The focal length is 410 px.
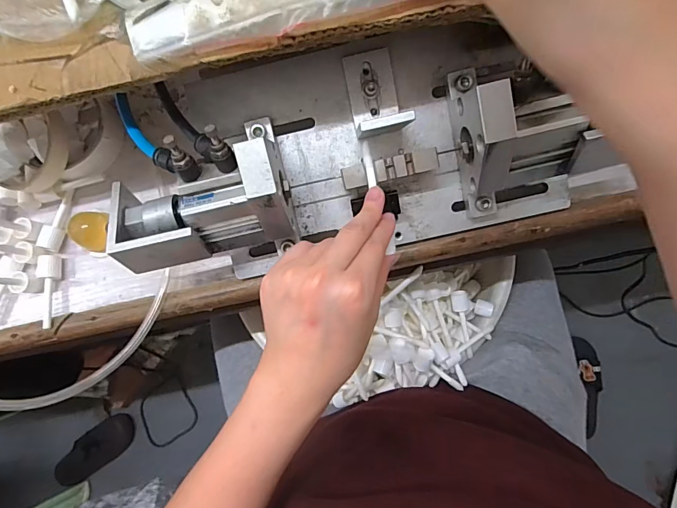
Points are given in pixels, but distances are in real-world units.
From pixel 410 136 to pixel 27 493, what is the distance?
1.48 meters

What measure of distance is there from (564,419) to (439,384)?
131mm

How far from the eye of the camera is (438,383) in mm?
482

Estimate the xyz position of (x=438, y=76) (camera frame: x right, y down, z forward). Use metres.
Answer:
(0.077, -0.137, 0.319)

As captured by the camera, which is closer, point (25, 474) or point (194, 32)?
point (194, 32)

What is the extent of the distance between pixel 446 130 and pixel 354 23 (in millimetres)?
123

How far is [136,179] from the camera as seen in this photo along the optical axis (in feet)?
1.31

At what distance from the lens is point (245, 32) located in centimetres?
22.9

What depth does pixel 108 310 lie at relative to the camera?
1.178 feet

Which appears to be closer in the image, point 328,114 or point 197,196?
point 197,196

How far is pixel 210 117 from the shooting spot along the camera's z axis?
1.054 feet

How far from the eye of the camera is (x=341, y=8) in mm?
222

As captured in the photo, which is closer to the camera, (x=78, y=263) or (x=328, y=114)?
(x=328, y=114)

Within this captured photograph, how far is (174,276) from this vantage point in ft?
1.19

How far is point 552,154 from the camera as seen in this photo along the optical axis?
28.4cm

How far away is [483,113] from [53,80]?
26.7 cm

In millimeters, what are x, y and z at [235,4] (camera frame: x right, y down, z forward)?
(-57, -139, 228)

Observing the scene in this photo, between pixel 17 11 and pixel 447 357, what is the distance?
1.523 ft

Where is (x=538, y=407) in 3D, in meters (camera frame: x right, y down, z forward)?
(0.214, 0.165, 0.444)

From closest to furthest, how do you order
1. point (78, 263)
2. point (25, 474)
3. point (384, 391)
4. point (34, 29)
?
point (34, 29) < point (78, 263) < point (384, 391) < point (25, 474)

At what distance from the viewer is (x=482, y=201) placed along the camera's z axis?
1.043ft

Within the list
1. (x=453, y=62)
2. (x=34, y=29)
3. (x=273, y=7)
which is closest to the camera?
(x=273, y=7)

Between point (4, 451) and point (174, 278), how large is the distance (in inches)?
46.19
